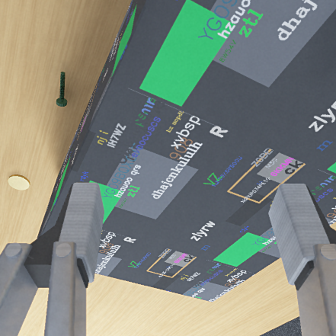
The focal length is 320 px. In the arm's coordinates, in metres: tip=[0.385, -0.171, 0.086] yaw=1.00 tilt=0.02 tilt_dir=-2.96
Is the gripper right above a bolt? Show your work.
Bolt: pixel (62, 99)
Spot straight below the gripper: (184, 144)
Offset right in the picture ≈ -0.076 m
Offset up in the picture ≈ -0.024 m (measured in the arm's xy plane; from this camera angle, the point appears above the landing spot)
Picture right, in the arm's axes = (cos(yaw), sin(yaw)) = (cos(1.00), sin(1.00)) = (0.540, 0.841)
Picture up, in the arm's axes = (-sin(yaw), cos(yaw)) = (-0.841, 0.540)
Move = offset right × picture right + offset up × picture up = -0.076 × (0.540, 0.841) + (-0.024) × (-0.841, 0.540) = (-0.021, -0.077) m
New position = tip + move = (0.385, -0.171) + (-0.021, -0.077) = (0.364, -0.248) m
Distance to move = √((-0.021)² + (-0.077)²) = 0.080 m
Lined up (within 0.02 m)? 0.080 ≥ 0.02, so no
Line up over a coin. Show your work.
Coin: pixel (18, 182)
Spot straight below the gripper: (184, 144)
Offset right in the picture ≈ -0.133 m
Offset up in the picture ≈ -0.110 m
Picture right, in the arm's axes = (cos(yaw), sin(yaw)) = (cos(1.00), sin(1.00)) = (0.540, 0.841)
Picture up, in the arm's axes = (-sin(yaw), cos(yaw)) = (-0.841, 0.540)
Move = offset right × picture right + offset up × picture up = -0.133 × (0.540, 0.841) + (-0.110) × (-0.841, 0.540) = (0.021, -0.171) m
New position = tip + move = (0.385, -0.171) + (0.021, -0.171) = (0.406, -0.342) m
Distance to move = √(0.021² + (-0.171)²) = 0.172 m
Lined up already (within 0.02 m)? 0.172 ≥ 0.02, so no
